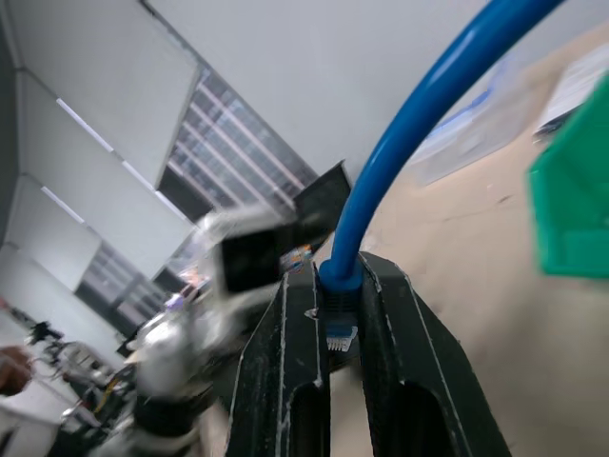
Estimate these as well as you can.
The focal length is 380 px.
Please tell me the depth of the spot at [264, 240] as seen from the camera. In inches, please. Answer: 8.3in
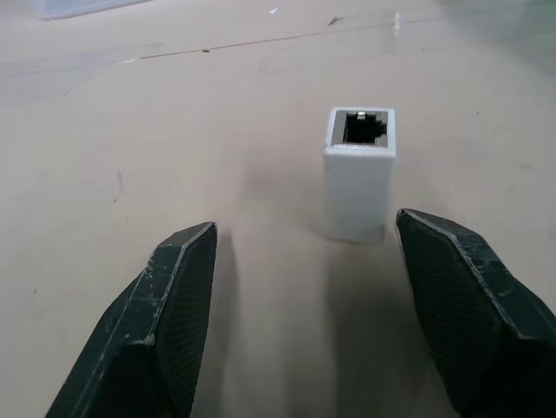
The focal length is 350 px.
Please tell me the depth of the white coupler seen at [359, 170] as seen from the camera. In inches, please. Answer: 3.5in
